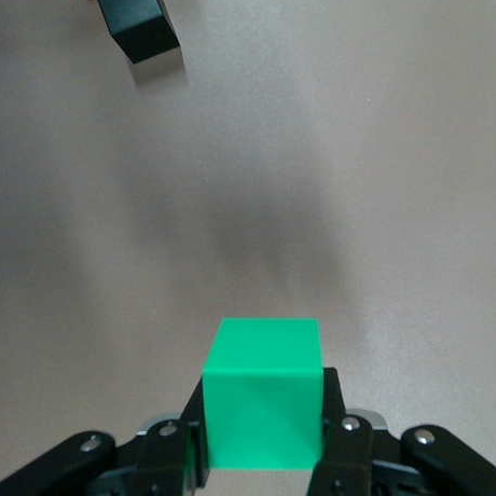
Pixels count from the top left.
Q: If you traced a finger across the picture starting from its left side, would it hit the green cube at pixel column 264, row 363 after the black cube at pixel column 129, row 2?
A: yes
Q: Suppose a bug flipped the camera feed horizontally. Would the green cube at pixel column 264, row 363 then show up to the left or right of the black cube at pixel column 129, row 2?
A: left
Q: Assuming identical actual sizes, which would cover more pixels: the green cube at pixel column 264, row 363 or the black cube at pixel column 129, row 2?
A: the green cube
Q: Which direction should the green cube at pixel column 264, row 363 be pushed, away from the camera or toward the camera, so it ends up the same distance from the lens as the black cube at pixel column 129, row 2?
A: away from the camera
